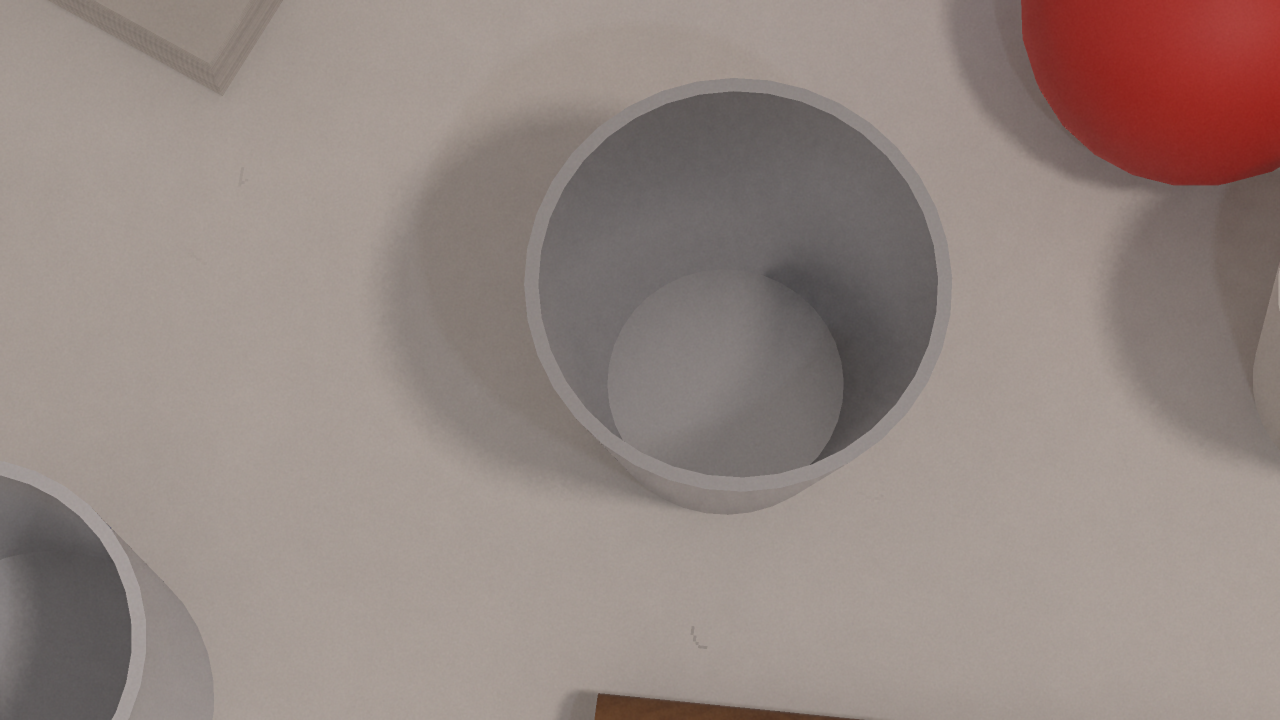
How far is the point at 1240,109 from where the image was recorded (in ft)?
2.19

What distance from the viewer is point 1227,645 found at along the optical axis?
2.309 feet

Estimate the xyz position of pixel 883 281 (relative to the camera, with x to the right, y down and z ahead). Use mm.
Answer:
(55, -18, 666)

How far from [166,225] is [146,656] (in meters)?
0.16

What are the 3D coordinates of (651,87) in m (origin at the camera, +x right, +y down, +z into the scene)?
(0.003, -0.068, 0.737)

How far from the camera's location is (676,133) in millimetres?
647

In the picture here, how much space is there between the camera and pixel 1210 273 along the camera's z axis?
72.5 cm

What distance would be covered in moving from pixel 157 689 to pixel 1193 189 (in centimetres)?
28.5

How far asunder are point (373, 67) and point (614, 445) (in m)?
0.17

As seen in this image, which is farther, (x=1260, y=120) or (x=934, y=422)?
(x=934, y=422)

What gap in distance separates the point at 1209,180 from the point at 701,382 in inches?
5.12

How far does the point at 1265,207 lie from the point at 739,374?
0.14m

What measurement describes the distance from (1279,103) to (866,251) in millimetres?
100

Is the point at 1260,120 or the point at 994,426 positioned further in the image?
the point at 994,426

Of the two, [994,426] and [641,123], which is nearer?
[641,123]

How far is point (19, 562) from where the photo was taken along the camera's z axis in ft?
2.31

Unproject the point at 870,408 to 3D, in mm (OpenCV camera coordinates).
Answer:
(52, 11, 664)

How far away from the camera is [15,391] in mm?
718

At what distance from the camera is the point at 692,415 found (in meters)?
0.71

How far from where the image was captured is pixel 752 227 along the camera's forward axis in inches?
27.44

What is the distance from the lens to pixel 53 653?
69.9 cm
